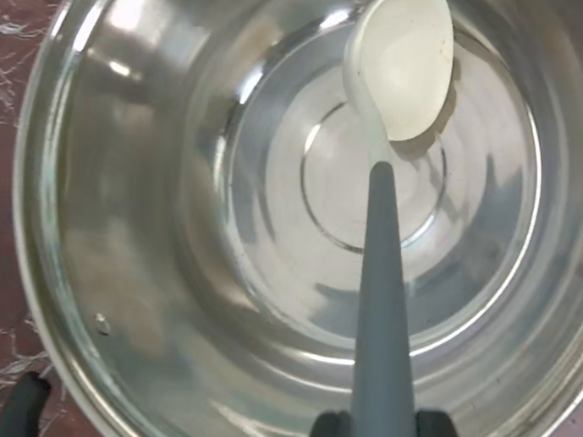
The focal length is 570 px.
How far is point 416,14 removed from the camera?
0.27m

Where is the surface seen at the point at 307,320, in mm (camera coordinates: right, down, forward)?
(12, 51, 335)

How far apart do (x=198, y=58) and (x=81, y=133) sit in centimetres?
6.8

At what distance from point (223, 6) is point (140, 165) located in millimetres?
87

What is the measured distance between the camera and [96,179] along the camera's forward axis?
284 mm

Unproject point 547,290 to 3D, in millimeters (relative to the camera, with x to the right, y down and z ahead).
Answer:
(114, 30, 247)

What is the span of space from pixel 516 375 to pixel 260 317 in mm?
150

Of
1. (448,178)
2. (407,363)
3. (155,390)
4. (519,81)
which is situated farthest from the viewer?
(448,178)

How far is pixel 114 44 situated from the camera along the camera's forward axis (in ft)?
0.91

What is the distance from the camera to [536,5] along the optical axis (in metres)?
0.24

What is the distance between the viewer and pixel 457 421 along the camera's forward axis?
0.736 feet

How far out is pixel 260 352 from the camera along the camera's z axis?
309mm

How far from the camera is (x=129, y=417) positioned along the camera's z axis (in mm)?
245

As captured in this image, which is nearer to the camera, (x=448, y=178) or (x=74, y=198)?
(x=74, y=198)

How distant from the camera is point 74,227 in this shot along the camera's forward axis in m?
0.27

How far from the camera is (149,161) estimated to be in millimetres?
304

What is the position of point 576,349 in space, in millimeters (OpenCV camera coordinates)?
(99, 42, 193)

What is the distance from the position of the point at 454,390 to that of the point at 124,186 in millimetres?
177

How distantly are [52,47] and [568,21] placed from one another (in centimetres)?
22.7

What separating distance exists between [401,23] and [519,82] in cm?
7.7

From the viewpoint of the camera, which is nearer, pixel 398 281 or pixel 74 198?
pixel 398 281

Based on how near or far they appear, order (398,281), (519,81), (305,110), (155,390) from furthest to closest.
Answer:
(305,110), (519,81), (155,390), (398,281)

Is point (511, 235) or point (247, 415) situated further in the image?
point (511, 235)
